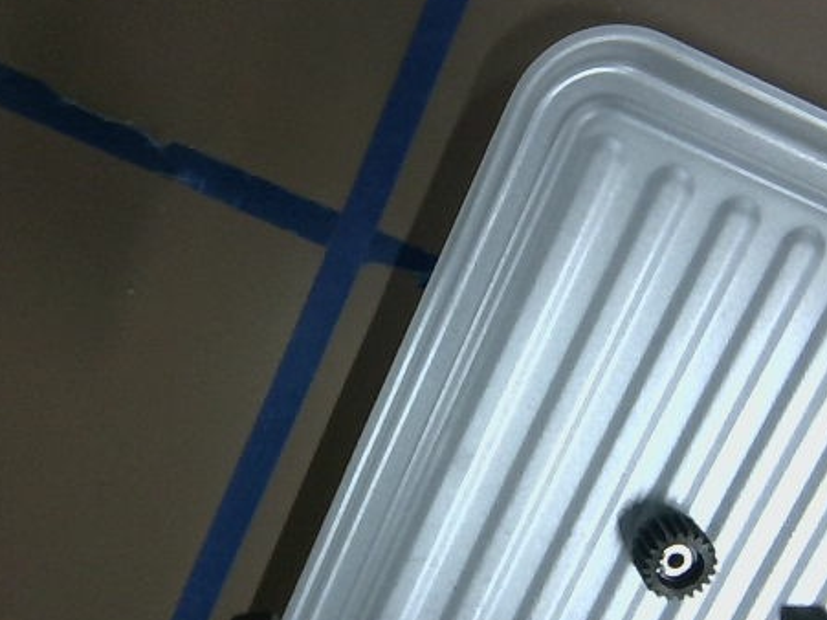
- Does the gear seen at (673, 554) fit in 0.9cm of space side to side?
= No
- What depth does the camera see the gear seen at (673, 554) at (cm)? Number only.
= 23.8
